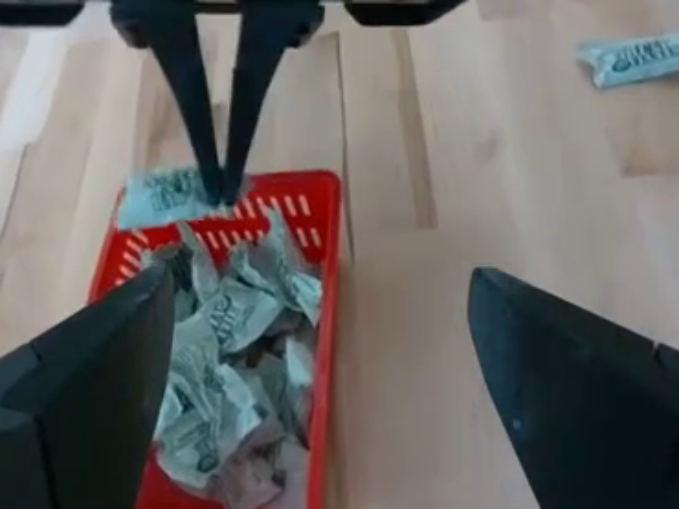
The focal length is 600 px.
Query: Estimate how much forward motion is left before the fingertips draw level with the red basket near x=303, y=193. Answer in centimeters.
Result: 16.1 centimeters
